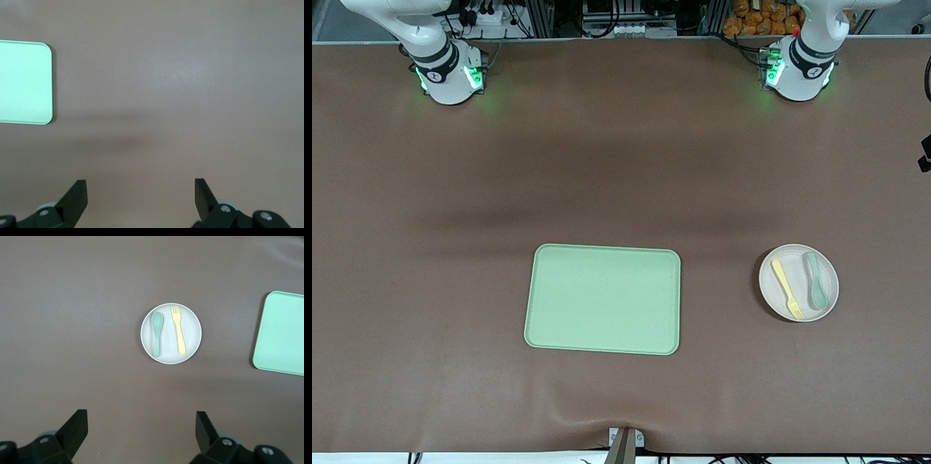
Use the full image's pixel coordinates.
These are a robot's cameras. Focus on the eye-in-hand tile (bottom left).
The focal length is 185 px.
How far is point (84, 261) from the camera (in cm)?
59.7
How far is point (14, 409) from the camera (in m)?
0.65
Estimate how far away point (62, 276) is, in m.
0.60
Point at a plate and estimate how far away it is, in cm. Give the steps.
Location: (190, 326)
Edges: (140, 333), (201, 333)
Size in the image = 201 − 140 = 61 px
Actual size ≈ 20.3 cm
Depth = focal length × actual size / size in the image = 185 × 20.3 / 61 = 61.6 cm
